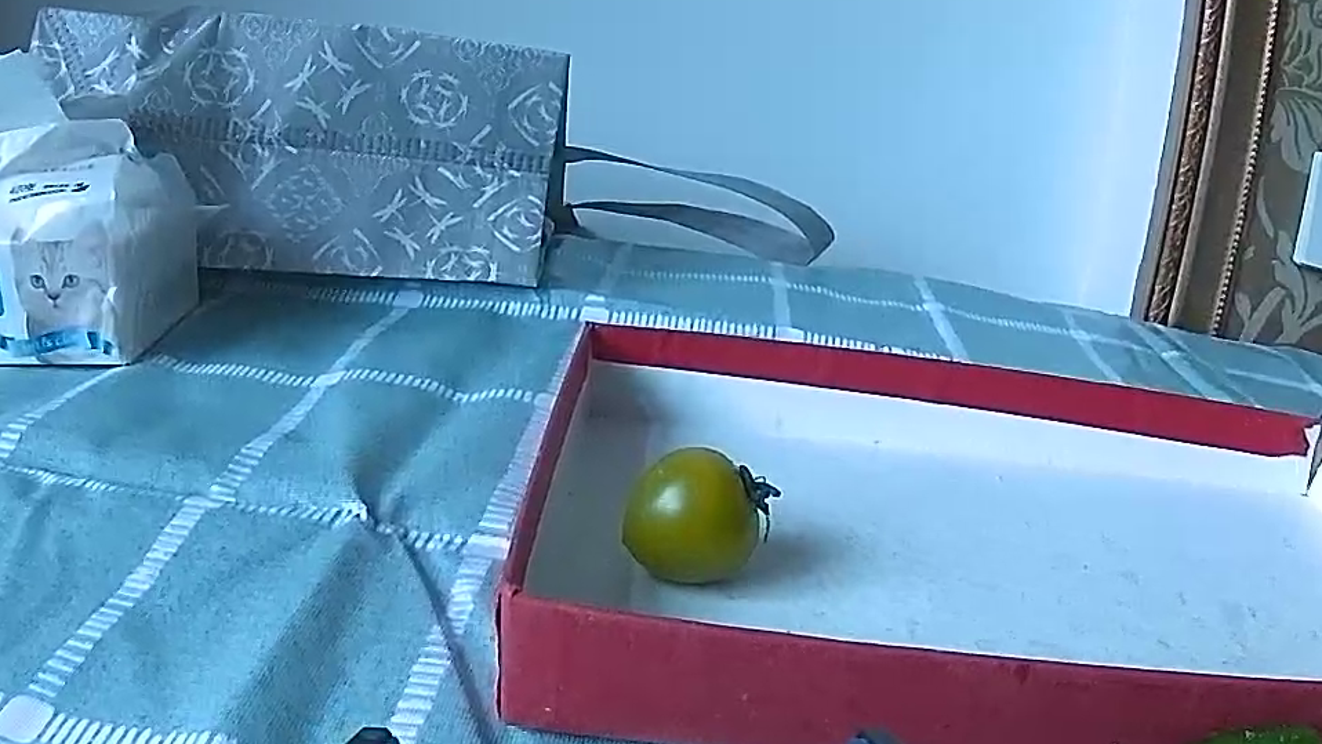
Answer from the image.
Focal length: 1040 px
### Suppose a calibration error shifted a marker from the tissue pack seen at (73, 264) to the green tomato seen at (694, 512). In which direction is the shift, left or right? Answer in JSON.
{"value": "right"}

### Hit the tissue pack seen at (73, 264) from its right side, as seen in the image: would it move toward the picture's middle? Answer in JSON.
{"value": "no"}

### In OpenGL-style texture coordinates with v = 0 at the bottom of the image, which has the greater v, the tissue pack seen at (73, 264) or the green tomato seen at (694, 512)? Answer in JSON.
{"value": "the tissue pack"}

### If a gradient fades the image to black at its bottom edge, which of the tissue pack seen at (73, 264) or the green tomato seen at (694, 512) would be dimmed more? Answer in JSON.
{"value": "the green tomato"}

### Is the statement that the tissue pack seen at (73, 264) outsizes the green tomato seen at (694, 512) in real life untrue? Answer in JSON.
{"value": "no"}

